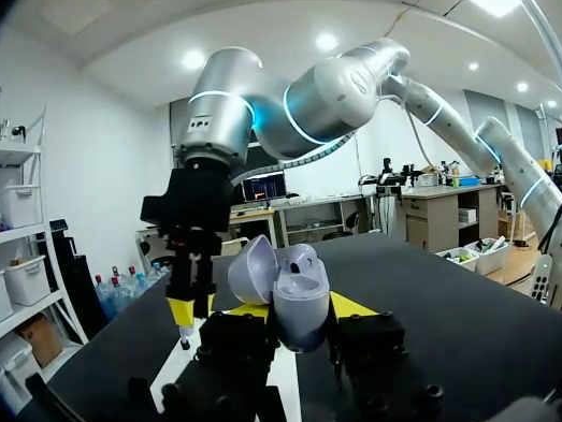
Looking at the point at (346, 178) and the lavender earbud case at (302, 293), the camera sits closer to the lavender earbud case at (302, 293).
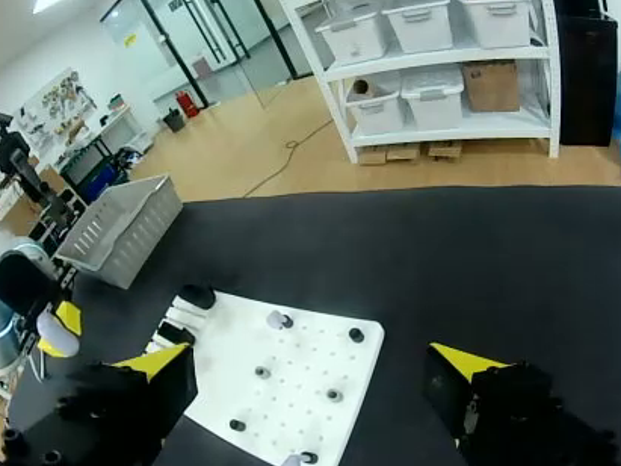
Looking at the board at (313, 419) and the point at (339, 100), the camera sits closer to the board at (313, 419).
